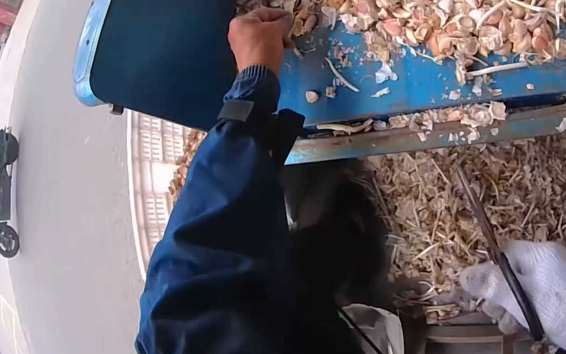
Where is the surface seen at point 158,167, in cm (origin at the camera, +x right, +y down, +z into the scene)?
(-35.2, -2.1, 88.2)

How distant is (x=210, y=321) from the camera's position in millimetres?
220

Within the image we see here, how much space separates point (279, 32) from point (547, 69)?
0.322 metres

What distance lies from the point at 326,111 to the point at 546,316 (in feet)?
1.137

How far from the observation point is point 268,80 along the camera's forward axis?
349 mm

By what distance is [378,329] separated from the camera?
71.6 centimetres

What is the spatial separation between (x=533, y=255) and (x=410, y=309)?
566 millimetres

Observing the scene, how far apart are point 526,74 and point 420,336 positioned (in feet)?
2.001

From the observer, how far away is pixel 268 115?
1.192 feet

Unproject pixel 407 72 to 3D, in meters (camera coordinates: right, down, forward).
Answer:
(0.147, -0.127, 0.364)

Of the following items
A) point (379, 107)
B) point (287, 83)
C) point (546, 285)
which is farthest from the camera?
point (287, 83)

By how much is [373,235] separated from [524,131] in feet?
1.581

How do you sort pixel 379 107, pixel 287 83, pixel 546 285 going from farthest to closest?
pixel 287 83, pixel 379 107, pixel 546 285

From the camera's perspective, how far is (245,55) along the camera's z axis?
1.167ft

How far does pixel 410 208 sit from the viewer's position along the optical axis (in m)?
0.652

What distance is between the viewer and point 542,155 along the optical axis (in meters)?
0.512

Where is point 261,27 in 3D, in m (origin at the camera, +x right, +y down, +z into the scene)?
(-0.032, -0.170, 0.358)

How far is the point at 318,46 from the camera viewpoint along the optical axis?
44.1 centimetres

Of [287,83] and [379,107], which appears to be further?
[287,83]

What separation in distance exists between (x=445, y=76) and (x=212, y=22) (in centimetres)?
39.2

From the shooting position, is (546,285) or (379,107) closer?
(546,285)

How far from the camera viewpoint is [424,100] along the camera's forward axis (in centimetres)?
34.7
